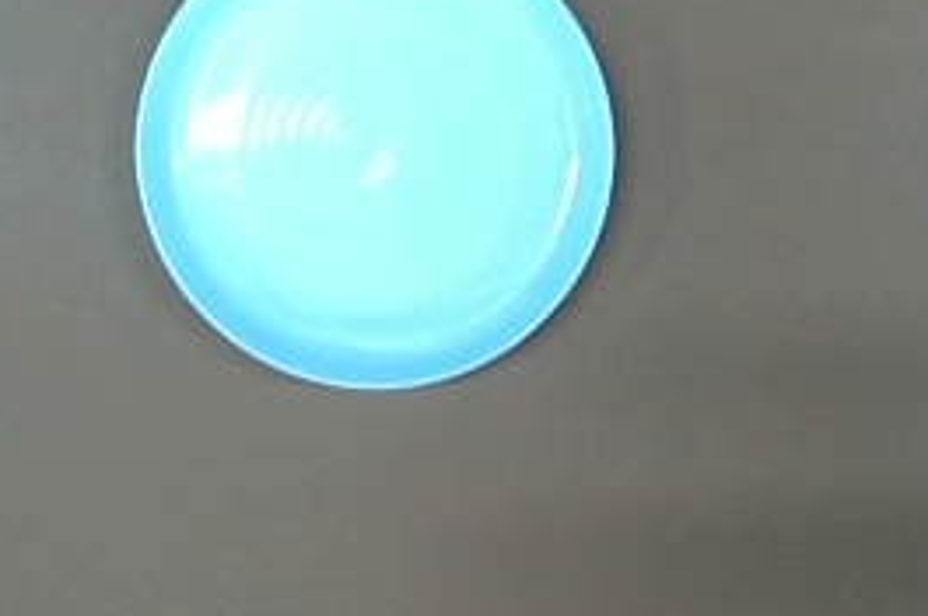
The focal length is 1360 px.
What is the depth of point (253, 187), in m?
0.54
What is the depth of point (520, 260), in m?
0.54
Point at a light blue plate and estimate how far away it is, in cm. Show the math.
Position in the image: (372, 124)
Edge pixels: (138, 148), (614, 148)
Size in the image = 614 − 138 = 476 px
True size ≈ 18.5 cm
Distance = focal length × true size / size in the image = 1360 × 18.5 / 476 = 52.9 cm
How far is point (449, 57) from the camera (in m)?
0.54
